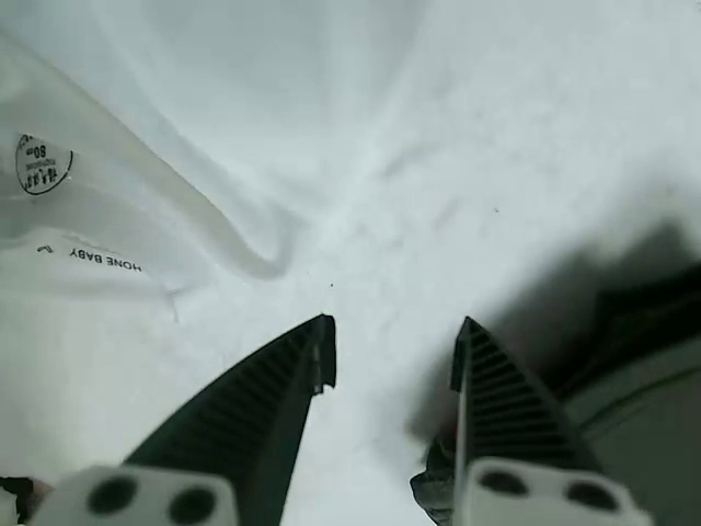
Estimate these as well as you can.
The dark green shirt near (647,355) lies at roughly 15.9 cm from the camera.
Seen from the camera, the spot at (23,243) lies at a depth of 18.9 cm.
Of the spot at (517,294) and the spot at (541,493), the more remote from the camera is the spot at (517,294).
The distance from the camera to the spot at (447,435) is 22.7 cm.
Relative to the camera, the spot at (585,494) sits at a depth of 7.3 cm.
